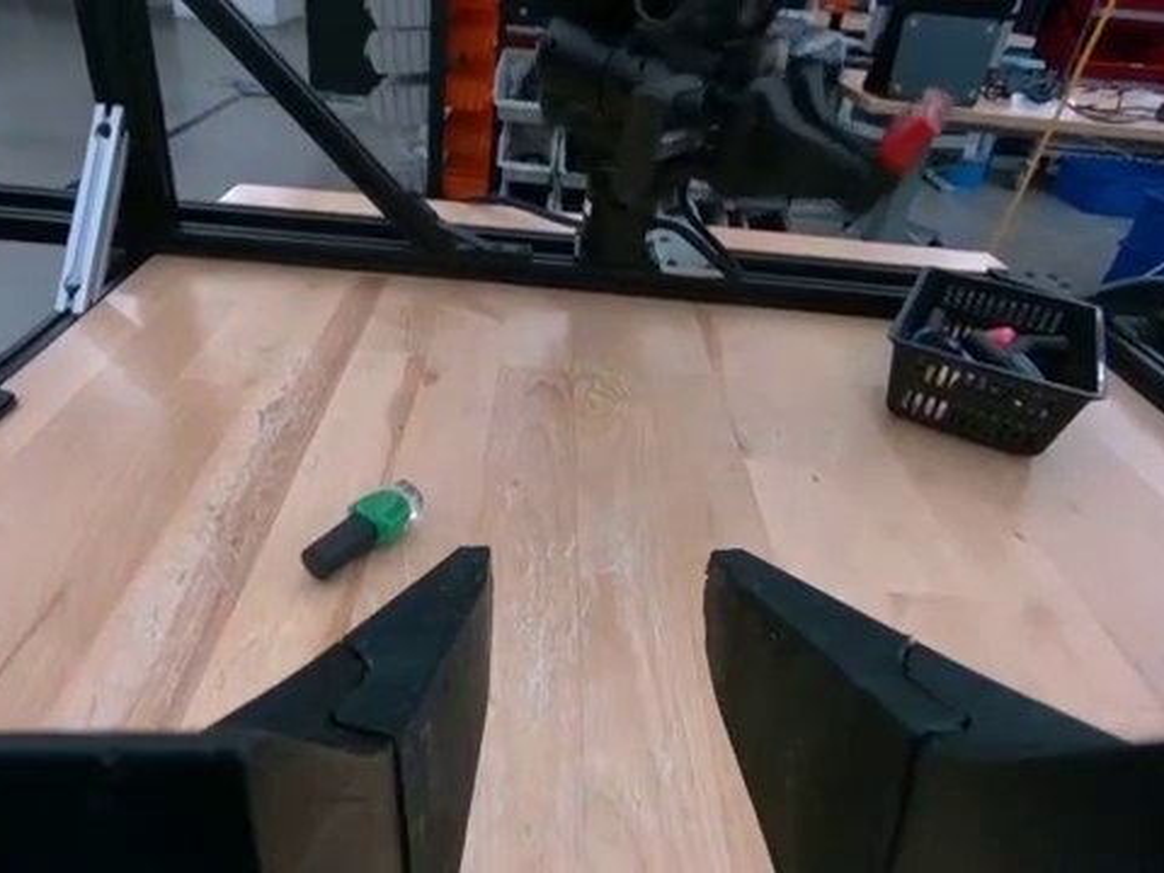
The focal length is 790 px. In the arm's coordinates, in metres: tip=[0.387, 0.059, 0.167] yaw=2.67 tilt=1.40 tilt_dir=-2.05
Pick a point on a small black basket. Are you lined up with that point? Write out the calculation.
Small black basket: at (1002, 408)
Where the gripper would land if lowered straight down: below the image
Offset right in the image ≈ 0.268 m
Offset up in the image ≈ 0.307 m
Image right, in the arm's axes = (cos(yaw), sin(yaw)) = (cos(2.67), sin(2.67)) = (-0.891, 0.454)
Image up, in the arm's axes = (-sin(yaw), cos(yaw)) = (-0.454, -0.891)
Move = offset right × image right + offset up × image up = 0.268 × (-0.891, 0.454) + 0.307 × (-0.454, -0.891) = (-0.378, -0.152) m
Target = tip + move = (0.387, 0.059) + (-0.378, -0.152) = (0.009, -0.093) m
Distance to move = √((-0.378)² + (-0.152)²) = 0.407 m
Lined up (within 0.02 m)? 0.407 ≥ 0.02, so no
